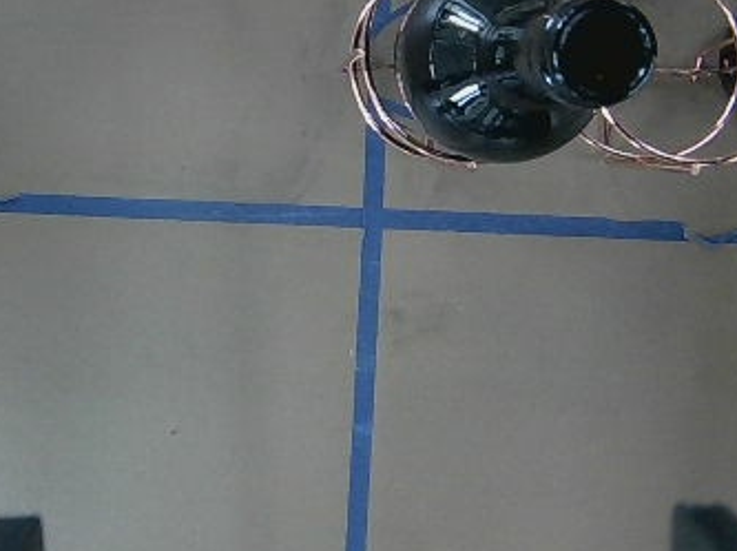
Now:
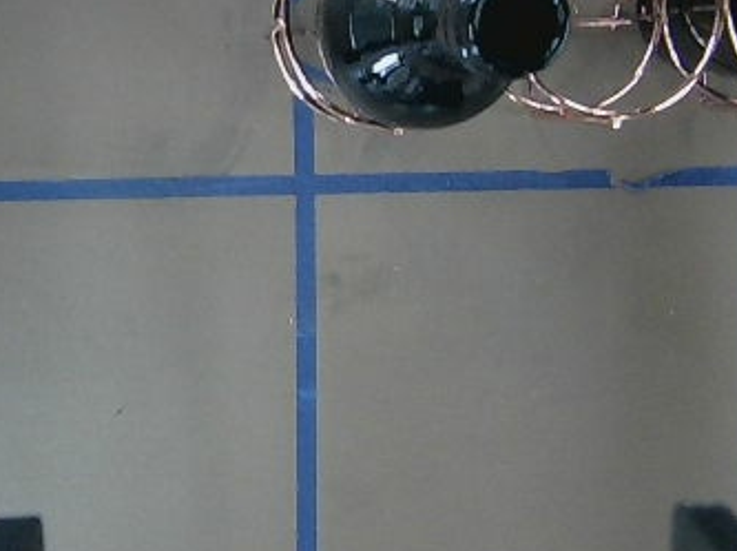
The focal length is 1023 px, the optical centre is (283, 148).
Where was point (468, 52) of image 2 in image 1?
[551, 79]
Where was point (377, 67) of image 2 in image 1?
[456, 97]
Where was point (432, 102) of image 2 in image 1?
[509, 135]
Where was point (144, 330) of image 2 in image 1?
[204, 353]
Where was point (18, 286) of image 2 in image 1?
[84, 300]
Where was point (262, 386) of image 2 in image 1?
[318, 418]
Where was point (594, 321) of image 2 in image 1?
[660, 377]
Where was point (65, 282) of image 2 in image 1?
[129, 299]
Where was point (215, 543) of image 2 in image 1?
out of view
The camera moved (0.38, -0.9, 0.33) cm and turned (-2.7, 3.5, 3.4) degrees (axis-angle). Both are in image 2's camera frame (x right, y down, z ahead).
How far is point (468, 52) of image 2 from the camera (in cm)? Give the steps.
In image 1: (551, 79)
Lens distortion: small
Without the rotation = (551, 79) rotated by (2.7, -3.5, -3.4) degrees = (480, 18)
Parallax in y = 18 − 52 = -34 px
Pixels from centre = 18 − 148 = -130 px
Depth = (focal length × move down − pixels from centre × move ahead) ÷ parallax = (1023 × (-0.9) − (-130) × 0.33) ÷ (-34) = (-920.7 − (-42.9)) ÷ (-34) = -877.8 ÷ (-34) = 25.8 cm
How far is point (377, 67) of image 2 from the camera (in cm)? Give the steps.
In image 1: (456, 97)
Lens distortion: small
Without the rotation = (456, 97) rotated by (2.7, -3.5, -3.4) degrees = (388, 41)
Parallax in y = 41 − 67 = -26 px
Pixels from centre = 41 − 148 = -107 px
Depth = (focal length × move down − pixels from centre × move ahead) ÷ parallax = (1023 × (-0.9) − (-107) × 0.33) ÷ (-26) = (-920.7 − (-35.31)) ÷ (-26) = -885.39 ÷ (-26) = 34.1 cm
